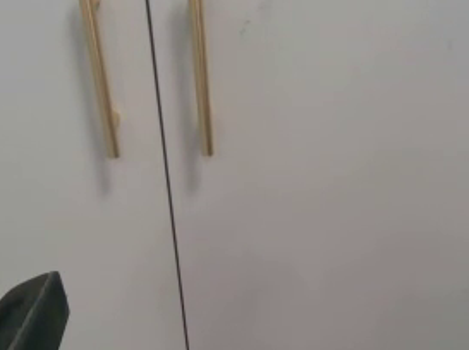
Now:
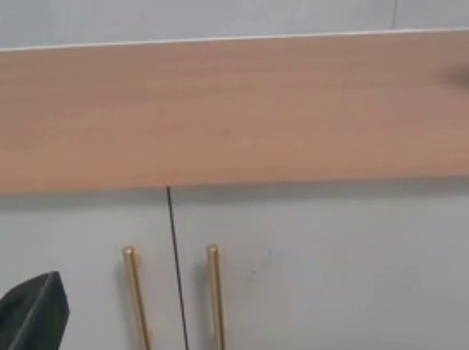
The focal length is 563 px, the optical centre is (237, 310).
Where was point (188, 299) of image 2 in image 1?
[163, 64]
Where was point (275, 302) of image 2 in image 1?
[274, 71]
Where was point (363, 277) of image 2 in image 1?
[386, 30]
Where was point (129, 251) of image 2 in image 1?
out of view
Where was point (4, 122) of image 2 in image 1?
out of view
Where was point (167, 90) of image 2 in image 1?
out of view
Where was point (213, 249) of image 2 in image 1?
out of view
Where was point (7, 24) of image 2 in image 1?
out of view
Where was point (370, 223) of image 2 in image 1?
out of view
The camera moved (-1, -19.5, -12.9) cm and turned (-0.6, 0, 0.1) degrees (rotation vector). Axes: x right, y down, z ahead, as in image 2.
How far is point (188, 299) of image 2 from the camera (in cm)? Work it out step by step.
Match in image 1: (163, 64)
Lens distortion: small
Corrected for the turn = (163, 64) rotated by (0.6, 0, -0.1) degrees = (162, 57)
Disparity in y = 57 − 299 = -242 px
Pixels from centre = 57 − 310 = -253 px
Depth = (focal length × move down − pixels from centre × move ahead) ÷ disparity = (563 × (-19.5) − (-253) × (-12.9)) ÷ (-242) = (-10978.5 − 3263.7) ÷ (-242) = -14242.2 ÷ (-242) = 58.9 cm
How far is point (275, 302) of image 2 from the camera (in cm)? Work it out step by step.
Match in image 1: (274, 71)
Lens distortion: small
Corrected for the turn = (274, 71) rotated by (0.6, 0, -0.1) degrees = (274, 64)
Disparity in y = 64 − 302 = -238 px
Pixels from centre = 64 − 310 = -246 px
Depth = (focal length × move down − pixels from centre × move ahead) ÷ disparity = (563 × (-19.5) − (-246) × (-12.9)) ÷ (-238) = (-10978.5 − 3173.4) ÷ (-238) = -14151.9 ÷ (-238) = 59.5 cm
